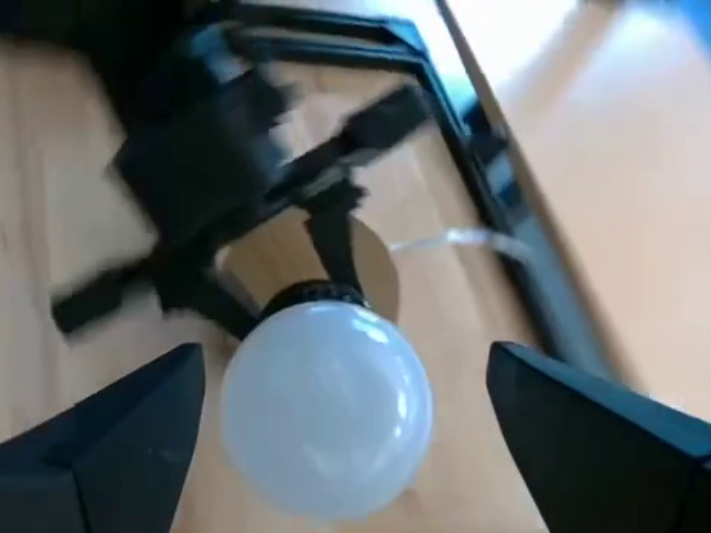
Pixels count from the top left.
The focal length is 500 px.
### Say the move that gets the fingers lined up with the bulb near (326, 389). (in cm)
left by 0.4 cm, then down by 2.4 cm

### What's the approach-axis offset to the bulb near (326, 389) from the fingertips? (in cm)
~2.6 cm

